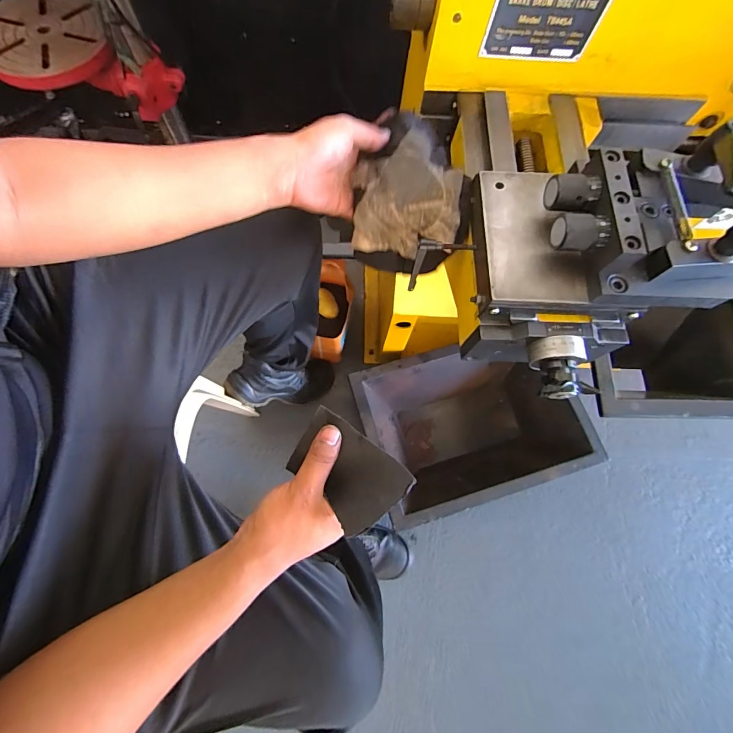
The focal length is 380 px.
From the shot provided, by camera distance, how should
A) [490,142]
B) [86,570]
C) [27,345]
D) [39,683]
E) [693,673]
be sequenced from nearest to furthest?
[39,683] < [86,570] < [27,345] < [490,142] < [693,673]

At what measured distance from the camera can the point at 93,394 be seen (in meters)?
0.36

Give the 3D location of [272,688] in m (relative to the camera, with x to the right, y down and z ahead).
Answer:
(-0.082, 0.277, 0.335)

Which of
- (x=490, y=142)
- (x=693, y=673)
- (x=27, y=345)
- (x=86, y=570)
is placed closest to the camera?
(x=86, y=570)

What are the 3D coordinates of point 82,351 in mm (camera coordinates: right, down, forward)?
(-276, -15, 362)

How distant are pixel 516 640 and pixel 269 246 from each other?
969 mm

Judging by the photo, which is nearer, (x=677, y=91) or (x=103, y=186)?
(x=103, y=186)

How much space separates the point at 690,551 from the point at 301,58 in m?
1.57

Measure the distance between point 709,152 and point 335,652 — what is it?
54.7 centimetres

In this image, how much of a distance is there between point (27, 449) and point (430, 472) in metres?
0.77

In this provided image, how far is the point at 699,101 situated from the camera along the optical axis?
0.49 metres

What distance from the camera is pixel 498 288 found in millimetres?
358

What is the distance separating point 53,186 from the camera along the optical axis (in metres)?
0.28

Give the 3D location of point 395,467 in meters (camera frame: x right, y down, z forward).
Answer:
(0.023, 0.083, 0.320)

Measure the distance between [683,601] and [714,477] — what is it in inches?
12.17

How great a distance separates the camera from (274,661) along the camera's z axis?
0.34 m

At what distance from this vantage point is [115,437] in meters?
0.36

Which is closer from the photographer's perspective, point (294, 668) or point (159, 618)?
point (159, 618)

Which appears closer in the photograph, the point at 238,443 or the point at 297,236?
the point at 297,236

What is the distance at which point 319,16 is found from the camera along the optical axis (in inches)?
34.93

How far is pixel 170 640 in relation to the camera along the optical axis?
0.29 metres

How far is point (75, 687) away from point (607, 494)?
3.512 ft

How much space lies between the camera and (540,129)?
1.544 feet
